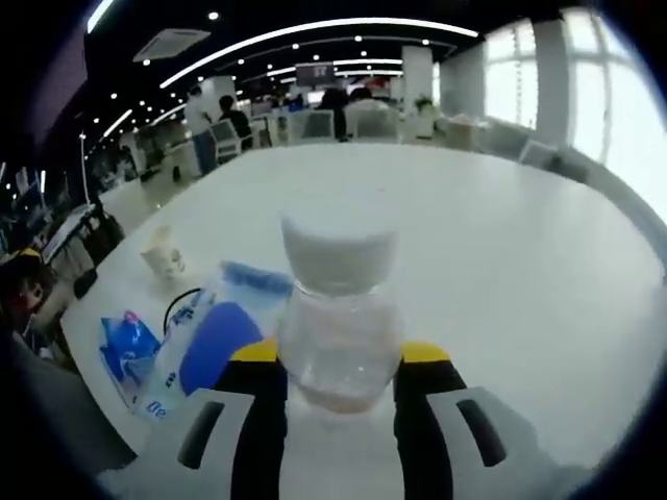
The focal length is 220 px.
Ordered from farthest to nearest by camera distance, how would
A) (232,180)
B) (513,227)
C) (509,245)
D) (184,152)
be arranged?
1. (184,152)
2. (232,180)
3. (513,227)
4. (509,245)

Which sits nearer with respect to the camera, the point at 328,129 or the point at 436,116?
the point at 328,129

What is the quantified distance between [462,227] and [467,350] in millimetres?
243

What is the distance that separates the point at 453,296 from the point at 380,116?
2.068m

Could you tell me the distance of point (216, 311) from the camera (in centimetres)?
19.7

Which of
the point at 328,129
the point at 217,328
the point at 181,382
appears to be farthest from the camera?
the point at 328,129

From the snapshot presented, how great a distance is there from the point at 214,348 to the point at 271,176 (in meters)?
0.577

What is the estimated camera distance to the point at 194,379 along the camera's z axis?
139mm

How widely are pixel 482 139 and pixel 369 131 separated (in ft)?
5.101

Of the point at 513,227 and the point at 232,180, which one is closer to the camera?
the point at 513,227

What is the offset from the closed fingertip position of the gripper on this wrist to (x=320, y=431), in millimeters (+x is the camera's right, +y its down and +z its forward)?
(-26, 98, 7)

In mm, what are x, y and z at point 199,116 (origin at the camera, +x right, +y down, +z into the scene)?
(-2152, -2024, 2501)

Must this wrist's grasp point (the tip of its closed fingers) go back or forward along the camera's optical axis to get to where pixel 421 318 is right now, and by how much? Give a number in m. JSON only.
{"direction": "forward", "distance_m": 0.094}

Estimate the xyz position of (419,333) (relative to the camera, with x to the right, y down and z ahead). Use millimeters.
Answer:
(85, 91, 207)

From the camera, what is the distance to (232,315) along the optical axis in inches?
7.85

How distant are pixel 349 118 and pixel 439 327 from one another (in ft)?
6.855

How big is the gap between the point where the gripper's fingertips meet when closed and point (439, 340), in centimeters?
12.3

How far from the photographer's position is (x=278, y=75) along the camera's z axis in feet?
13.901

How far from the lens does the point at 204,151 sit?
2.837m

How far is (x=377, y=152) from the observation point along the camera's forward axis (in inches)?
31.71

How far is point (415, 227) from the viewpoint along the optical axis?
363mm

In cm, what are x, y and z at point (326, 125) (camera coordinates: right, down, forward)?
(-11.3, -121.0, 198.7)

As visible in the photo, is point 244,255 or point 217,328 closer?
point 217,328

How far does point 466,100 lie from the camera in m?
3.403

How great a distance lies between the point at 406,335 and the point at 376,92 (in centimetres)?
631.5

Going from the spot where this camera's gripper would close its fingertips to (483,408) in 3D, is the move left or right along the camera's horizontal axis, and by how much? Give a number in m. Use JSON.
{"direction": "right", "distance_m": 0.034}

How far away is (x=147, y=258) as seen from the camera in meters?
0.233
